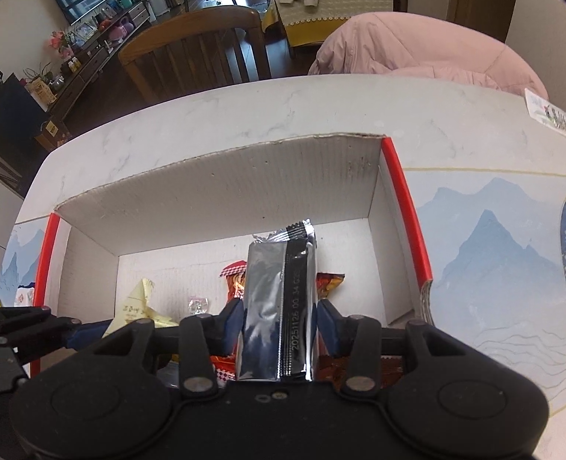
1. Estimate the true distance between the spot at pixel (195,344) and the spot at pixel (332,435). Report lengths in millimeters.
Roughly 48 millimeters
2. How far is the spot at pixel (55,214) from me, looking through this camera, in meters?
Roughly 0.184 meters
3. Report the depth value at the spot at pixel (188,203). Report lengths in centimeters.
Roughly 20.7 centimeters
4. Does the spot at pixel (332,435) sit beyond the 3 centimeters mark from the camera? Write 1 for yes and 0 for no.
1
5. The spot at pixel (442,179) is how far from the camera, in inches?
Roughly 10.1 inches
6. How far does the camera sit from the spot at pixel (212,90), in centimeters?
Roughly 38.1 centimeters
